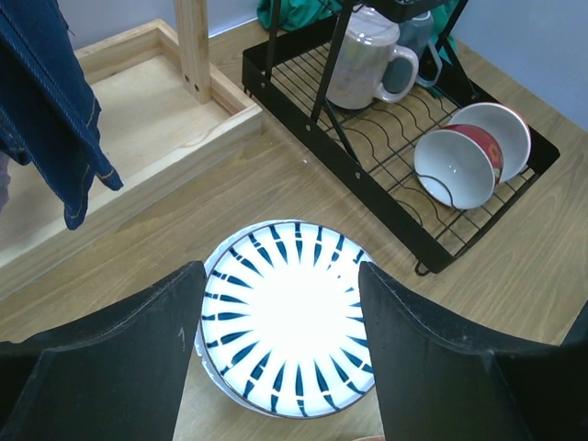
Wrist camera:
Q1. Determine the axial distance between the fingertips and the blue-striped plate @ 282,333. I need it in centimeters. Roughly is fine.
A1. 7 centimeters along the approach axis.

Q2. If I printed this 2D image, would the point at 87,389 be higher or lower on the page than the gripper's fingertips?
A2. In the 2D image, the point at 87,389 appears lower than the gripper's fingertips.

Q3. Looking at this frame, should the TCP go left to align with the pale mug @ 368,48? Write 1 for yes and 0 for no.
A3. 0

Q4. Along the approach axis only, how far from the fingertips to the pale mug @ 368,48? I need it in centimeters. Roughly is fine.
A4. 39 centimeters in the pointing direction.

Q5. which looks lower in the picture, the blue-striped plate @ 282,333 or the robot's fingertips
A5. In the picture, the blue-striped plate @ 282,333 appears lower than the robot's fingertips.

